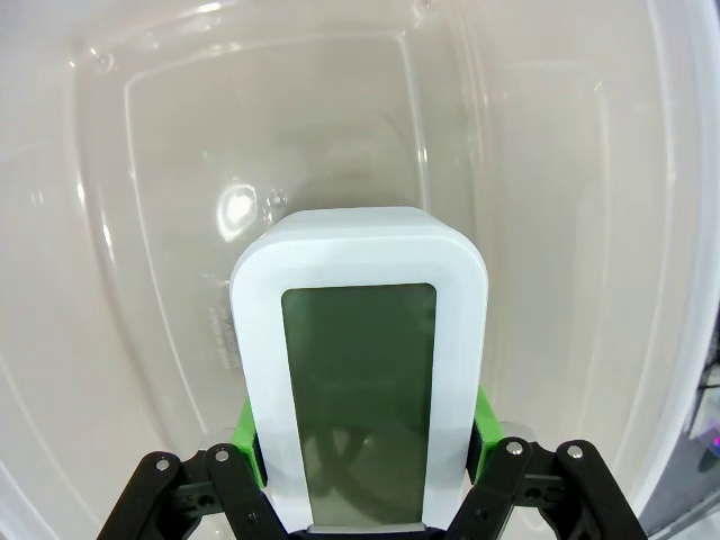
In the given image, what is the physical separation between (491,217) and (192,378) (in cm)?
15.2

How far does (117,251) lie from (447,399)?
0.472 ft

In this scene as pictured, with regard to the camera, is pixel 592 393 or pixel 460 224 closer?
pixel 460 224

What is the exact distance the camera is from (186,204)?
5.98 inches

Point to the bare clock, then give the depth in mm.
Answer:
(358,406), 105 mm

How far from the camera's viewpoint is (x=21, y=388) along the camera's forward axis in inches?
6.83

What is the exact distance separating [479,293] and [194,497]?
9.1 cm

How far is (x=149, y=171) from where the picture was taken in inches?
5.73

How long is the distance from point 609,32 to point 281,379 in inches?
7.77

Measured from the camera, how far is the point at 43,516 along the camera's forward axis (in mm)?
214

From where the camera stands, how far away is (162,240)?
0.156 metres

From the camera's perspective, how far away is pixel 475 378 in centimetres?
10.4

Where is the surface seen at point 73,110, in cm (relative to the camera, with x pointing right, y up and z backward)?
(-12.1, 7.1, -13.2)

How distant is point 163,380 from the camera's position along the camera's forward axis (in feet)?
0.583

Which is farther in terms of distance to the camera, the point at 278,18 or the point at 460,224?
the point at 460,224

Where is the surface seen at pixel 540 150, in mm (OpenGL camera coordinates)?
(75, 54, -155)

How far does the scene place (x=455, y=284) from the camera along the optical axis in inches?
3.76

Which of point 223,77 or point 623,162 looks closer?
point 223,77
